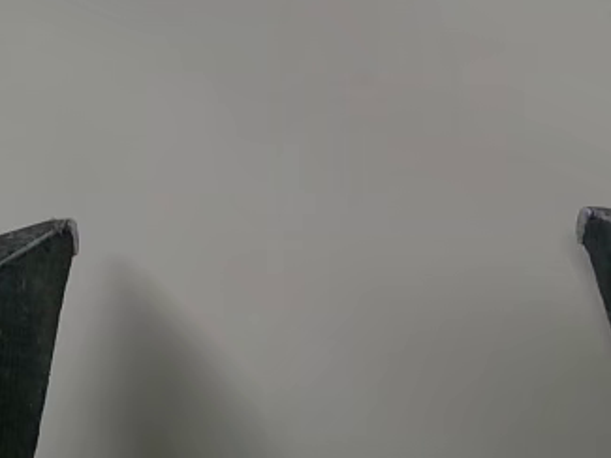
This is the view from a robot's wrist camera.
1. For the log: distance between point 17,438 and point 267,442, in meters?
around 0.034 meters
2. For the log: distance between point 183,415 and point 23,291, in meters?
around 0.033 meters
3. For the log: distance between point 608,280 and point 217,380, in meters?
around 0.054 meters
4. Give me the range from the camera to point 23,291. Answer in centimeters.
around 8.1 centimeters
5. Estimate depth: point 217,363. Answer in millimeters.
around 106 millimeters
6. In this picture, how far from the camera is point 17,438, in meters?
around 0.079 meters
